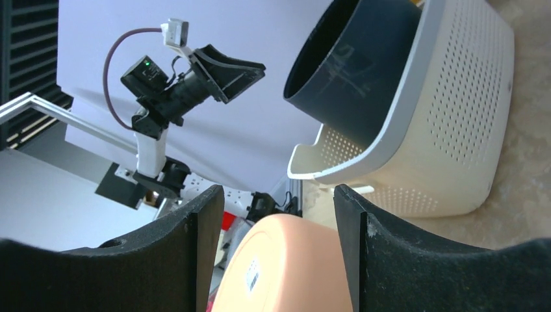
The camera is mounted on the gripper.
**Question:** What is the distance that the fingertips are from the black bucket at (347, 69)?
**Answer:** 26 cm

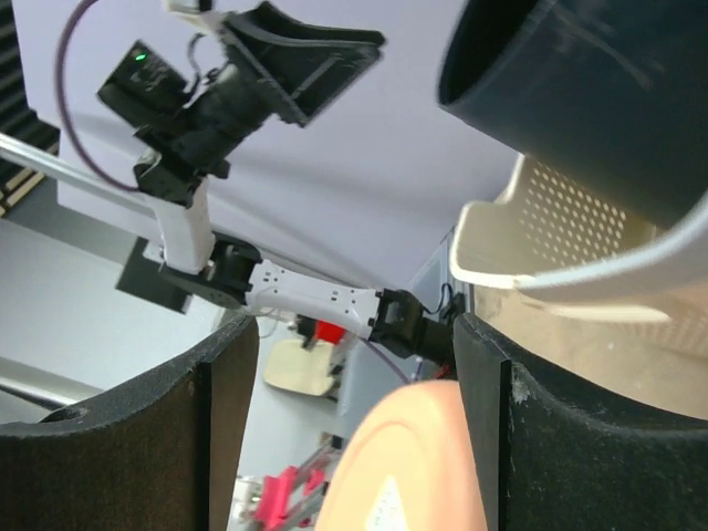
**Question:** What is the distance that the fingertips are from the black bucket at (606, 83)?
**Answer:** 21 cm

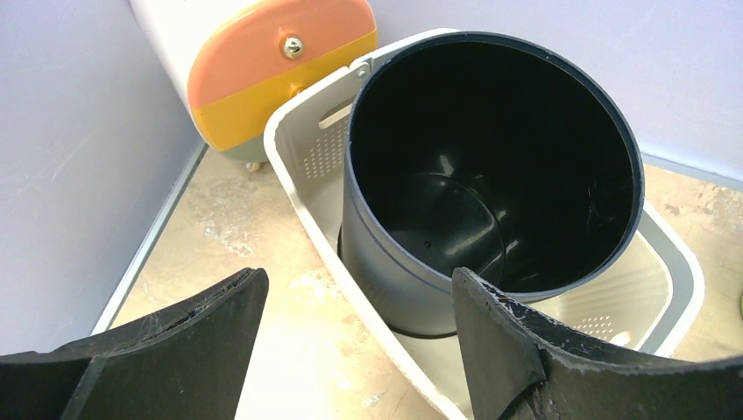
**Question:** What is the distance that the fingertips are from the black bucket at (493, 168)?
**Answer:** 36 cm

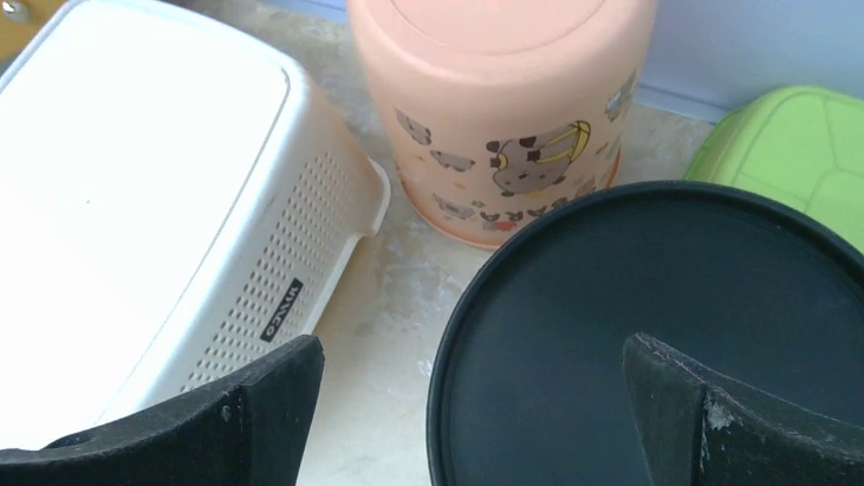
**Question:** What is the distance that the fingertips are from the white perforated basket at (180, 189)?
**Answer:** 30 cm

